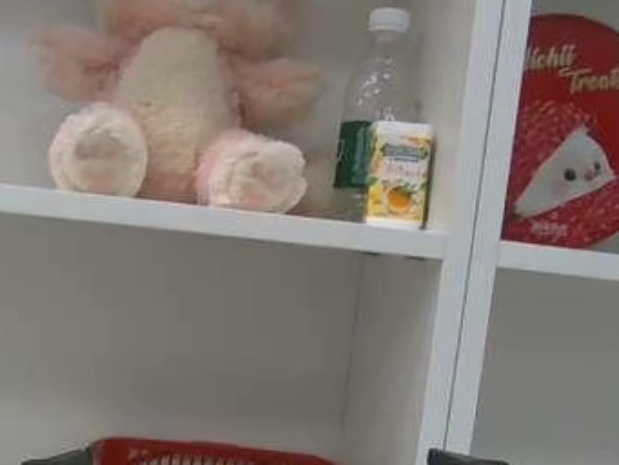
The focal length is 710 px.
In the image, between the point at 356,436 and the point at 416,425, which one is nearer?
the point at 416,425

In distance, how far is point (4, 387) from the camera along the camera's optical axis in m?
0.680

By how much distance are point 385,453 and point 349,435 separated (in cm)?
12.8

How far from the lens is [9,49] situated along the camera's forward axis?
0.685 m

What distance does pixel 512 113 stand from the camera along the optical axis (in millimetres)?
511

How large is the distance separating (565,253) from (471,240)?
2.68 inches

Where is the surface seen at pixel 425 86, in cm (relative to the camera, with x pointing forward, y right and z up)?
(59.6, 9.1, 11.6)

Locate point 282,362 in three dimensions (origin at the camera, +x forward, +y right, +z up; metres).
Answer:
(0.726, -0.028, -0.134)

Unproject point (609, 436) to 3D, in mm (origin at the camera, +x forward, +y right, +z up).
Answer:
(780, 319, -220)

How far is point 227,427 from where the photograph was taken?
2.348 ft

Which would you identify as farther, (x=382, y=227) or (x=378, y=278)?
(x=378, y=278)

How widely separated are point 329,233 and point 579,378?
424 millimetres

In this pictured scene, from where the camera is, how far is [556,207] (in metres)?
0.686

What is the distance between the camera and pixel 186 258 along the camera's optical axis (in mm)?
711

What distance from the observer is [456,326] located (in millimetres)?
503

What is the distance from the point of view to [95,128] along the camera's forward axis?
486mm

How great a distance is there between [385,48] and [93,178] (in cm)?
26.5

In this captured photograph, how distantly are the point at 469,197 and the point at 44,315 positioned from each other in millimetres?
429

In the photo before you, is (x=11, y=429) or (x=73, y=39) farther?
(x=11, y=429)

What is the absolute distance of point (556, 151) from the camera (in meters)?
0.688

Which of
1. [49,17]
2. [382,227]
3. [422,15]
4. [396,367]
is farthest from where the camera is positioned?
[49,17]

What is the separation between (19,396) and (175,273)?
20.3 centimetres

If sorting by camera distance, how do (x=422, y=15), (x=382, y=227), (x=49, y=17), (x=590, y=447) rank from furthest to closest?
(x=590, y=447) → (x=49, y=17) → (x=422, y=15) → (x=382, y=227)
